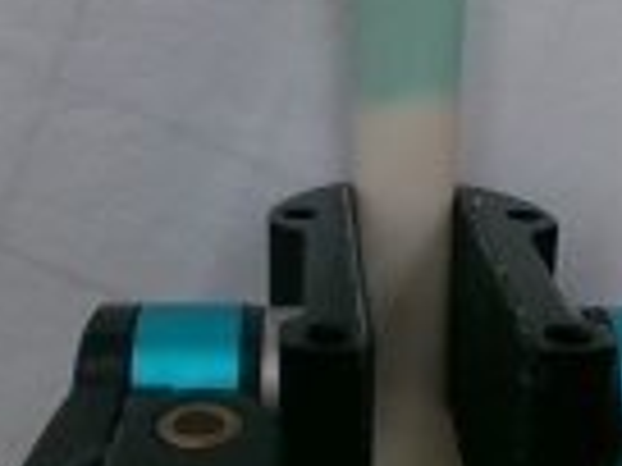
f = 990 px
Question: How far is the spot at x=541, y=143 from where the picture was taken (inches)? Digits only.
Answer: 4.2

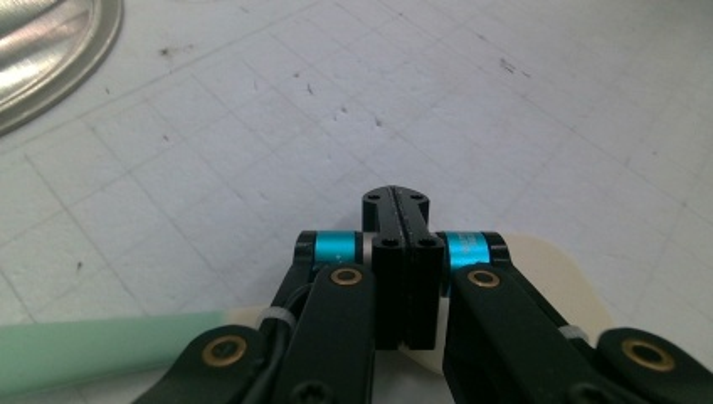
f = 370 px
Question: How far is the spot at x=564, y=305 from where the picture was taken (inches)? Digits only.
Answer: 3.8

